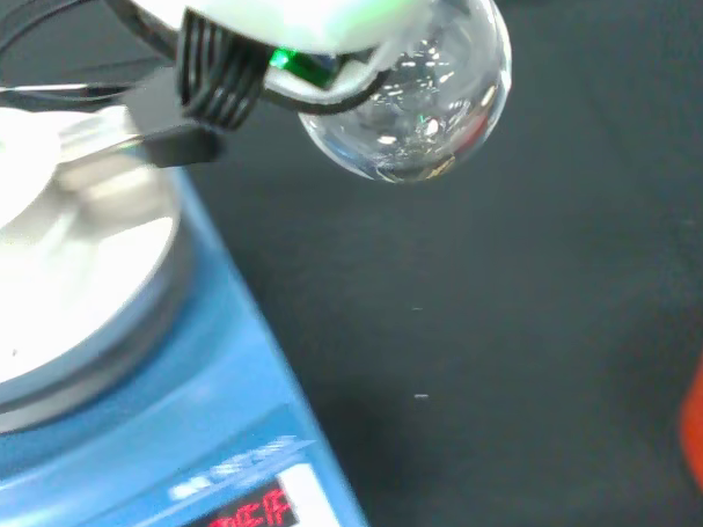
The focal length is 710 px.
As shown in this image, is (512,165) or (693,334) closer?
(693,334)

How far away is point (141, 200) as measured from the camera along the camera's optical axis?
27.2 cm

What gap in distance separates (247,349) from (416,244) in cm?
13.8

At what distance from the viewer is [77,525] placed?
23.5cm

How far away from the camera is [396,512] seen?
0.29 metres

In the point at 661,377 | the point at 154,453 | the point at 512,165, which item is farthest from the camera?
the point at 512,165

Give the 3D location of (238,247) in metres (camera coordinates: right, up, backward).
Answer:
(-0.061, 0.009, -0.382)

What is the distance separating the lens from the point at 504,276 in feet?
1.17

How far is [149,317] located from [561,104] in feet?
0.94

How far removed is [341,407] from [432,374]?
1.76 inches

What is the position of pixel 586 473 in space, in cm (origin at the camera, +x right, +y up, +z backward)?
(9.7, -8.7, -29.3)

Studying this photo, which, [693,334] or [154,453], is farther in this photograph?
[693,334]

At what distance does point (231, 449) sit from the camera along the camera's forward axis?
24.5 cm

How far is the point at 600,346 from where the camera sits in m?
0.33

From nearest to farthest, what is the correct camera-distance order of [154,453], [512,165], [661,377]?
1. [154,453]
2. [661,377]
3. [512,165]

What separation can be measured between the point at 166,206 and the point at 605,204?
0.23 m

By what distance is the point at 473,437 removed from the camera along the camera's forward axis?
0.31m

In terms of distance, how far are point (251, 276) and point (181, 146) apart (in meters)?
0.12

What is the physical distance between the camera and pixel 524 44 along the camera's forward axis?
1.518ft

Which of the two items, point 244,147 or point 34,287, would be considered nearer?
point 34,287

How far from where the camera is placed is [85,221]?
10.48 inches

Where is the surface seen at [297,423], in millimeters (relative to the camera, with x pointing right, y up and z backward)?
(-19, -56, -249)

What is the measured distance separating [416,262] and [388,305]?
0.098 ft
